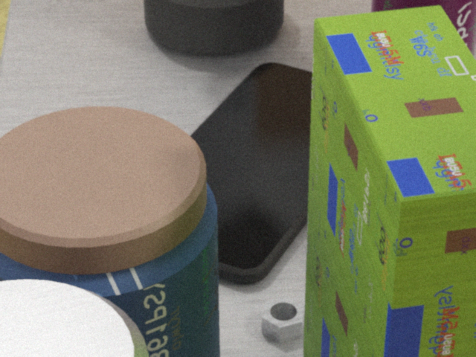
Estimate the camera's range to pixel (x=362, y=125). Answer in centimeters.
=> 35.4
Check whether the distance from the camera to the jar at pixel (x=116, y=219) exceeds 16 cm. Reply YES or NO.
=> YES
Tell me the distance from the viewpoint to pixel (x=126, y=233). Answer in centimeters.
=> 39.9
